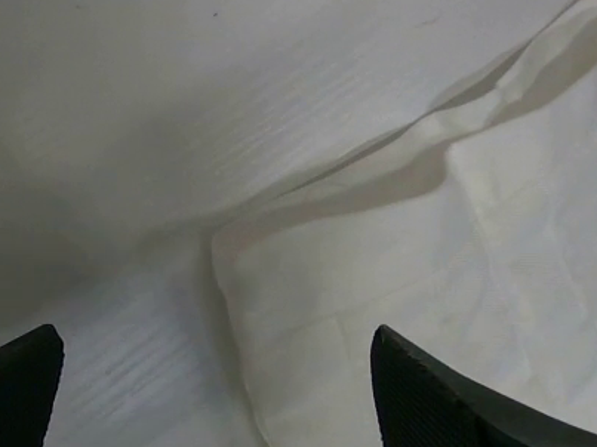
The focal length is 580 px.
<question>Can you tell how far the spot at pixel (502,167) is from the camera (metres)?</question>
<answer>0.236 metres</answer>
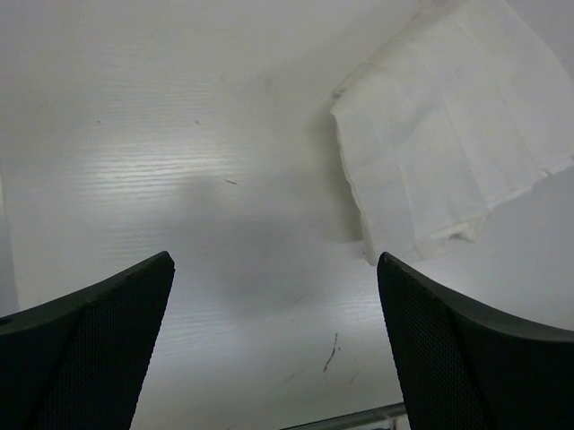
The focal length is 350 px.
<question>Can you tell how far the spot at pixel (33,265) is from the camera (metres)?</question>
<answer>0.277 metres</answer>
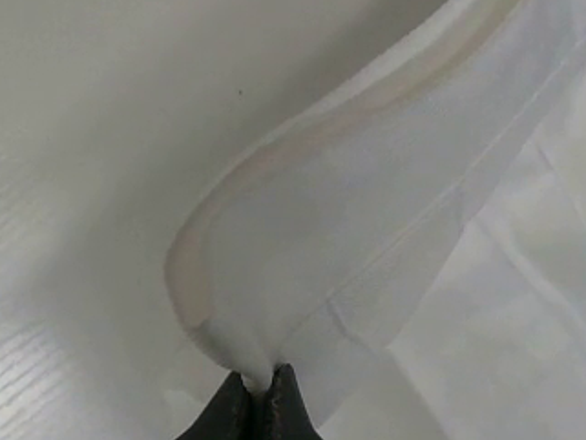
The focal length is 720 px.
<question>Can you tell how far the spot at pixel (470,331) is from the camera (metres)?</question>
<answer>0.328 metres</answer>
